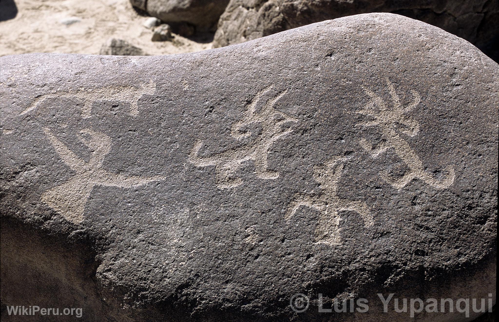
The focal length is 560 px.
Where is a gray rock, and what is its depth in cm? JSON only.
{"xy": [120, 48], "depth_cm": 205.1}
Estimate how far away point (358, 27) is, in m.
1.20
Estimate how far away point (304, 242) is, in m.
1.05
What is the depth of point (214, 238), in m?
1.06
